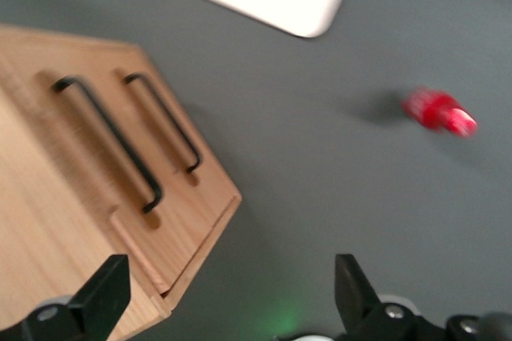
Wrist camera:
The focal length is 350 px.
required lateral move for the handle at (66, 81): Left.
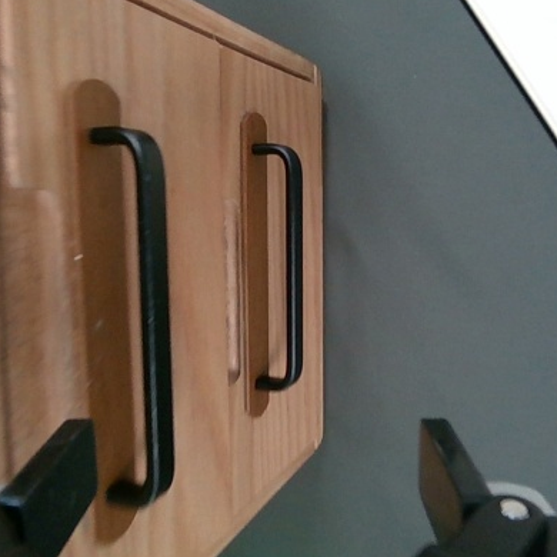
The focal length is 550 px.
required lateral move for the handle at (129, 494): Left.
